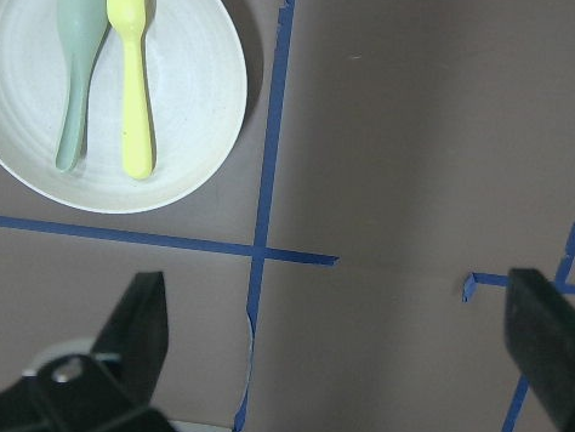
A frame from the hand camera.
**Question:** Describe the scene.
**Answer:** A pale round plate holding two utensils, one yellow and one grey-green, sits on a brownish-grey surface. Strips of tape run across the surface, and dark gripper fingers show at the lower edges.

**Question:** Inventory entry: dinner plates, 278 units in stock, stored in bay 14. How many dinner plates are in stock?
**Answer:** There are 278 units of dinner plates in stock.

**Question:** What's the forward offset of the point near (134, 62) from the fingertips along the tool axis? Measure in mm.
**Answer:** 241 mm

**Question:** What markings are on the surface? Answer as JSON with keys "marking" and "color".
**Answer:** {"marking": "crossing strips of tape", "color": "blue"}

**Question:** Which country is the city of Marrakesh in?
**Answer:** Marrakesh is in Morocco.

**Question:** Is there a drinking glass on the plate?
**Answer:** No, there is no drinking glass on the plate.

